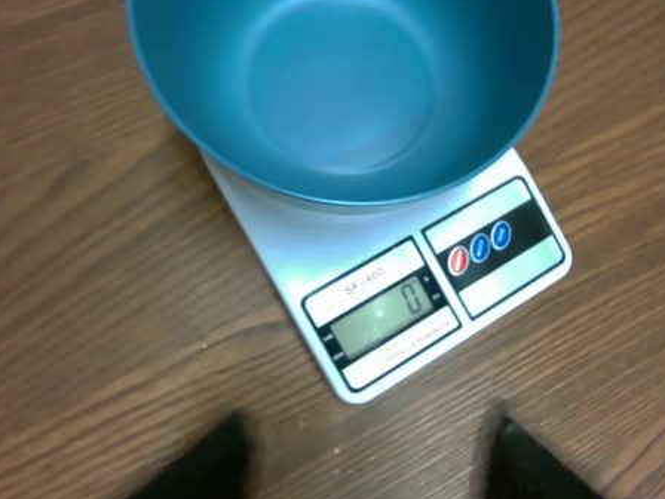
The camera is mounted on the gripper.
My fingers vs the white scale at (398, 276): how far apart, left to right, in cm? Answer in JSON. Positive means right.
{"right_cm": 1.2}
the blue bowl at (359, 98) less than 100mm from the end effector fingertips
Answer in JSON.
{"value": false}
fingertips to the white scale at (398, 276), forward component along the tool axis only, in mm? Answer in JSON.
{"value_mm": 151}
